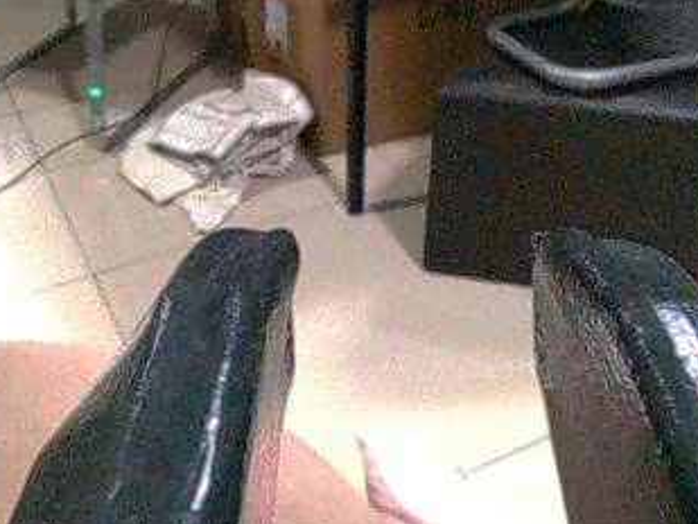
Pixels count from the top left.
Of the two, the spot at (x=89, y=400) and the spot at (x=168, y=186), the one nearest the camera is the spot at (x=89, y=400).
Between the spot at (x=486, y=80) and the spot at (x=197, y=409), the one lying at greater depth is the spot at (x=486, y=80).
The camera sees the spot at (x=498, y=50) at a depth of 123 cm.
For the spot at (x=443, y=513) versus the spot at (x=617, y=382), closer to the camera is the spot at (x=617, y=382).
